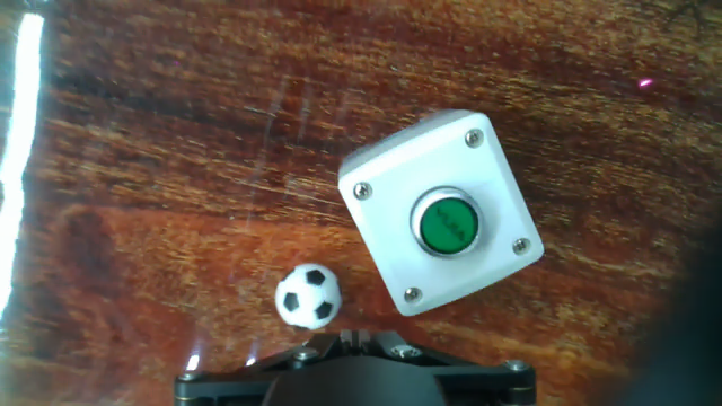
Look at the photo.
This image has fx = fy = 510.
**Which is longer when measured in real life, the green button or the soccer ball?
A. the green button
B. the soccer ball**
B. the soccer ball

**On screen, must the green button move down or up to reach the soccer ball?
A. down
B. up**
A. down

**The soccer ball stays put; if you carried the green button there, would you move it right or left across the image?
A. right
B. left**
B. left

